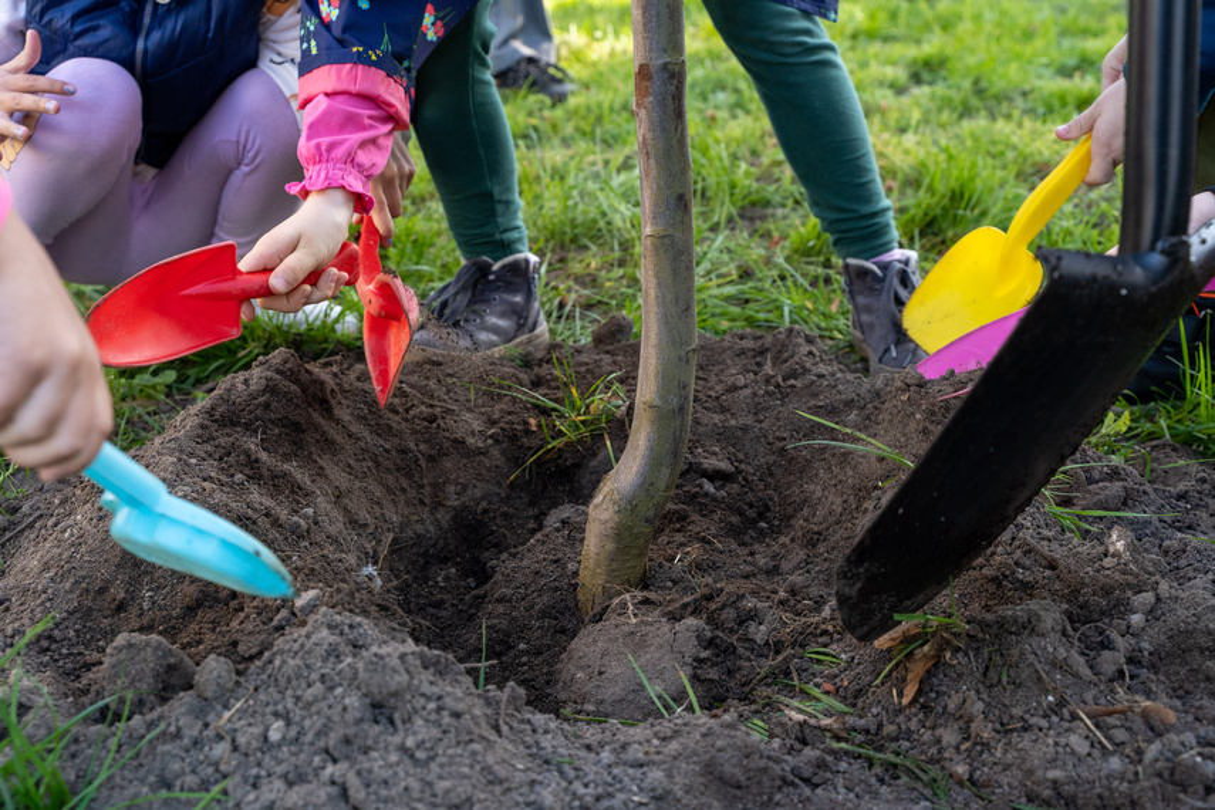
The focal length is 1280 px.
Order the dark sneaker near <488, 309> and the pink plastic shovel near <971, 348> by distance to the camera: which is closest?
the pink plastic shovel

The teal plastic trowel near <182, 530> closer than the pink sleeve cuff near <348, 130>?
yes

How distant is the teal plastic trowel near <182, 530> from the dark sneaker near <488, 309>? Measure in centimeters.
51.4 centimetres

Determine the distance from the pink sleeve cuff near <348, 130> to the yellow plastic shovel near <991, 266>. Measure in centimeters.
48.5 centimetres

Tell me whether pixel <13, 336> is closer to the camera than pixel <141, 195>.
yes

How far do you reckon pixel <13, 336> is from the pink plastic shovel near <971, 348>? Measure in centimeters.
63.7 centimetres

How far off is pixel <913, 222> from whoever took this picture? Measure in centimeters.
127.7 centimetres

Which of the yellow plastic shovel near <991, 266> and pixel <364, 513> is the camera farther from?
the yellow plastic shovel near <991, 266>

